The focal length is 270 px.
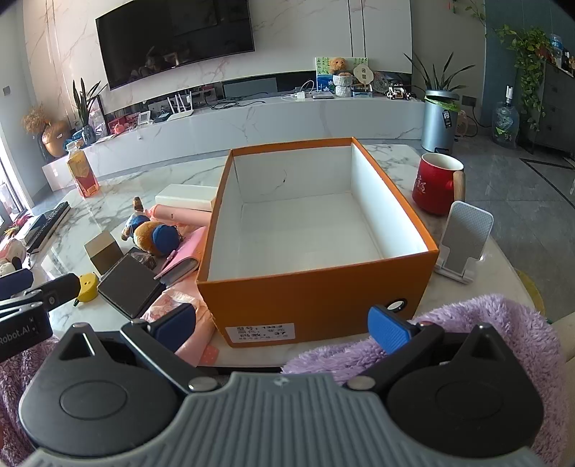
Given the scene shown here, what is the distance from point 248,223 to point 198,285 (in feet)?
0.786

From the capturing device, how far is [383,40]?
4.712 feet

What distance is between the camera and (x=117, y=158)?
1.808 meters

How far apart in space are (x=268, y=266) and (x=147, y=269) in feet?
0.576

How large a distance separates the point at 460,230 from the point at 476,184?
1.306m

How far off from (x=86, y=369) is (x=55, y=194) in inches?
113.35

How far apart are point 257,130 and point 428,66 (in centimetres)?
142.4

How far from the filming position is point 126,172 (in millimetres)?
1827

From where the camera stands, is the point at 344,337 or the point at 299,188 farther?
the point at 299,188

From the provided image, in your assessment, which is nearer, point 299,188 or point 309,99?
point 299,188

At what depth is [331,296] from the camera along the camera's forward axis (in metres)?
0.243

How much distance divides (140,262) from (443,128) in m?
1.793

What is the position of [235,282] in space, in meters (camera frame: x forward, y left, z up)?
(0.224, 0.038, -0.033)

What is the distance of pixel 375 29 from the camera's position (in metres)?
1.388

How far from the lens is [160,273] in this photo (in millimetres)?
349

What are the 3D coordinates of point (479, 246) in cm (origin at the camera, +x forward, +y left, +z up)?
(28.7, -26.2, -0.5)

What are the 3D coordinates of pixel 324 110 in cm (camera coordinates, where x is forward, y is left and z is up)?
(162.8, -28.5, 88.3)

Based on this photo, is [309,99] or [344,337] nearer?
[344,337]

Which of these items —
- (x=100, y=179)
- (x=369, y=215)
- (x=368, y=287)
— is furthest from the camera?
(x=100, y=179)

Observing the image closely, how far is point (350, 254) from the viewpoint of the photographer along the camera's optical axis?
0.378 metres

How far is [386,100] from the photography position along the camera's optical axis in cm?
155.1

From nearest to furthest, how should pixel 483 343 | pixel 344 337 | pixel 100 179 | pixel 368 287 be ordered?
1. pixel 483 343
2. pixel 368 287
3. pixel 344 337
4. pixel 100 179

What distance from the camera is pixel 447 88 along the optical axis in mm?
1445
